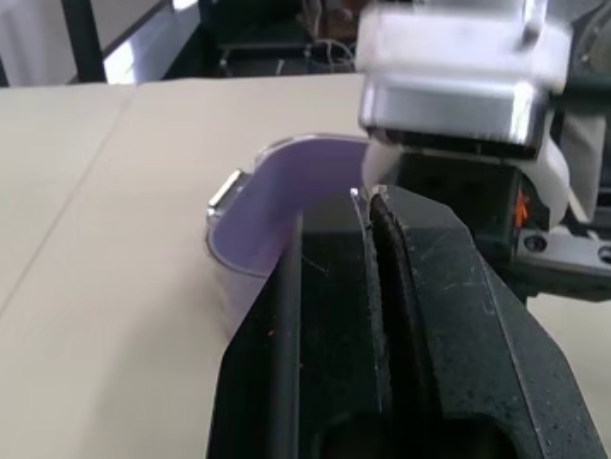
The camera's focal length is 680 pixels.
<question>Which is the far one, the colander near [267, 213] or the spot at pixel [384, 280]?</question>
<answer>The colander near [267, 213]</answer>
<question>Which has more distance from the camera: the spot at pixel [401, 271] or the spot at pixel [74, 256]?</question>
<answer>The spot at pixel [74, 256]</answer>
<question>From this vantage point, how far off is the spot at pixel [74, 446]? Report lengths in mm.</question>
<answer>344 mm</answer>
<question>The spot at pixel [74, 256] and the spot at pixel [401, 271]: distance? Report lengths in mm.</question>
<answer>433 mm</answer>
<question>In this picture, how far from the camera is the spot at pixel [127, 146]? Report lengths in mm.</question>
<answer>599 mm</answer>
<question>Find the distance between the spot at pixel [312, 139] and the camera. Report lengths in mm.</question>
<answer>430 mm</answer>
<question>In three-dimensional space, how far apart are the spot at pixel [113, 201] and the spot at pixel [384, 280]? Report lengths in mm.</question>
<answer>475 mm</answer>
